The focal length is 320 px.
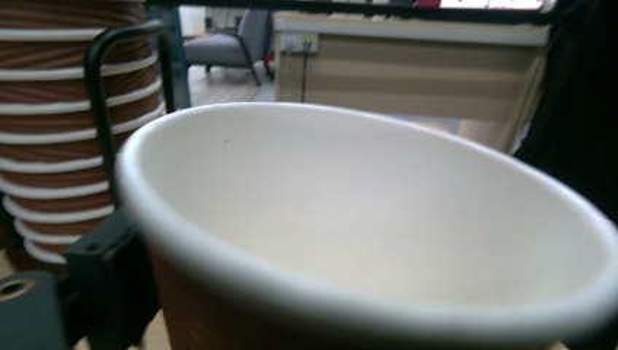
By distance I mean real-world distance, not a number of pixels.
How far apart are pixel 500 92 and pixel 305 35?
0.944 metres

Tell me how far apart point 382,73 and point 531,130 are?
0.647 m

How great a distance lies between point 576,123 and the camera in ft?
3.642

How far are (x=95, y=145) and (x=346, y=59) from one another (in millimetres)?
1429

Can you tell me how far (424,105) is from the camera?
1523mm

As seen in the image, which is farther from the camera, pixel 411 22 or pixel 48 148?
pixel 411 22

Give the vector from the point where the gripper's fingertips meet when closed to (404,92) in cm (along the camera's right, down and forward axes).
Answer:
(44.7, -39.6, 138.9)

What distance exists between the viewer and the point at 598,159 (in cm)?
111.2

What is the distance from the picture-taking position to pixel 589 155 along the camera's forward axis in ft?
3.688

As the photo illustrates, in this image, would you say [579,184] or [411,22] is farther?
[411,22]

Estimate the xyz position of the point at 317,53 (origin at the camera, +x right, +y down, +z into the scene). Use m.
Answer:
(0.040, -0.555, 1.448)

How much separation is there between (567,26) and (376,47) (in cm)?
67.7

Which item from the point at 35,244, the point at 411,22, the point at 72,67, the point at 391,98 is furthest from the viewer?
the point at 391,98

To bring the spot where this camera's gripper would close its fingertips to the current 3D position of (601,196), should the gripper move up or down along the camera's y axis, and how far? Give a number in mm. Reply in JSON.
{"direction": "down", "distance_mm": 71}

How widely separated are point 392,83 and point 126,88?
1.475 metres

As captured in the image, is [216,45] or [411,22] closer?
[411,22]

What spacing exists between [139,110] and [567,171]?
146.4 centimetres

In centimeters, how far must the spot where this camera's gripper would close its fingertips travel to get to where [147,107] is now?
11.3

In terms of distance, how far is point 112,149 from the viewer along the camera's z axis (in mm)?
145

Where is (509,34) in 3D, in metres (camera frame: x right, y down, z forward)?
(0.848, -0.592, 1.325)

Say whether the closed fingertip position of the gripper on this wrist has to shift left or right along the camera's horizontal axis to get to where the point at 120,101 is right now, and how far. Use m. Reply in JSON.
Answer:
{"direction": "left", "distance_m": 0.097}

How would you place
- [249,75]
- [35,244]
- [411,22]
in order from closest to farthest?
[35,244] < [411,22] < [249,75]

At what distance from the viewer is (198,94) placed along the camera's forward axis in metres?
2.950

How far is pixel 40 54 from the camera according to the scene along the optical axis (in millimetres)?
125

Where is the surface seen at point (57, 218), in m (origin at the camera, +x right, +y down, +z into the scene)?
(-0.123, 0.021, 0.155)

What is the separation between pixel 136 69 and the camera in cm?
15.1

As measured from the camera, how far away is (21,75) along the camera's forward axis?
0.407 ft
